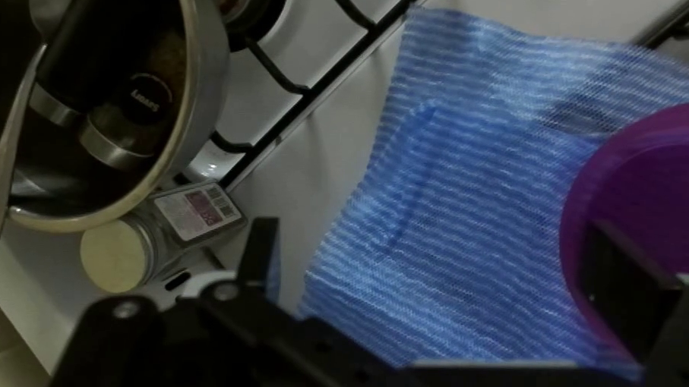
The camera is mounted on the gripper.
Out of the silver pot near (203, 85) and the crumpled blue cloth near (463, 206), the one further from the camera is the crumpled blue cloth.
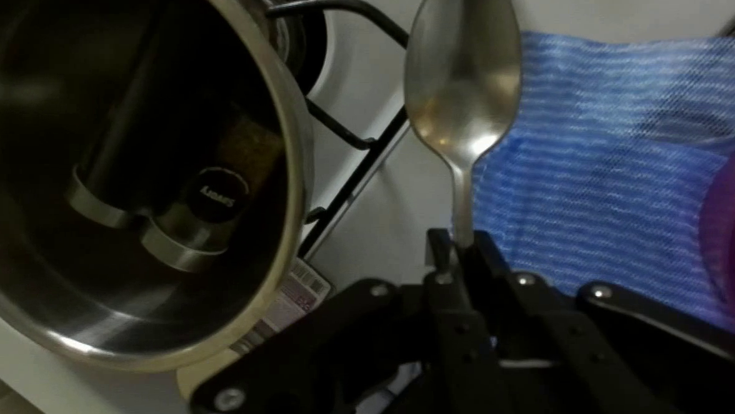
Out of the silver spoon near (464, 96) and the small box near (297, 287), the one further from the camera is the small box.
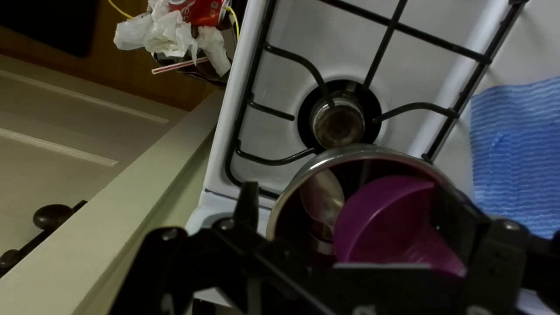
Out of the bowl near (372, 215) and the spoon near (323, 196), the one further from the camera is the spoon.
